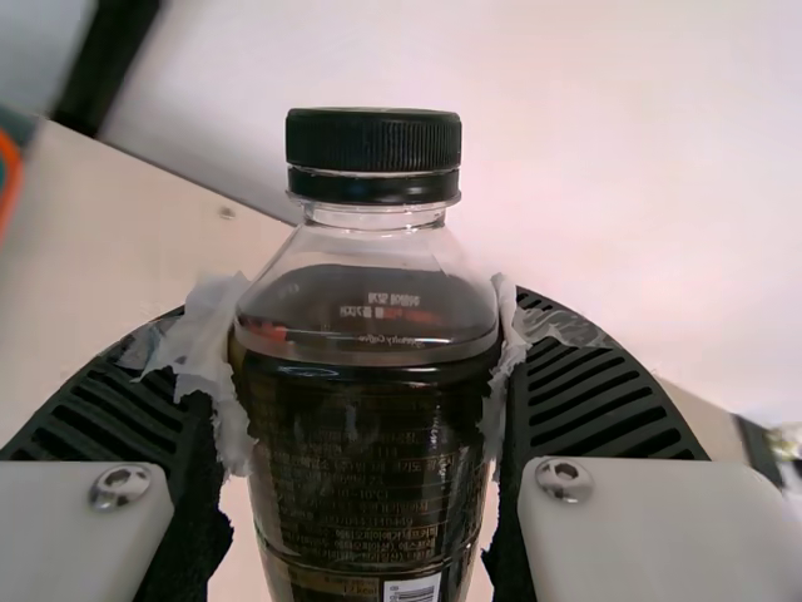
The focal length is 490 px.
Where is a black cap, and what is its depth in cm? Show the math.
Position in the image: (414, 144)
Opposite edges: (373, 108), (373, 203)
Span in pixels = 203 - 108 = 95 px
Real span ≈ 1.7 cm
Distance from the camera = focal length * real span / span in pixels = 490 * 1.7 / 95 = 8.8 cm
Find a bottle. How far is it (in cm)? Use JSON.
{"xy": [366, 339], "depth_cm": 8.8}
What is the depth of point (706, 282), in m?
0.764
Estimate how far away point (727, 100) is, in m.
0.481
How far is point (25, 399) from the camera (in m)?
0.345
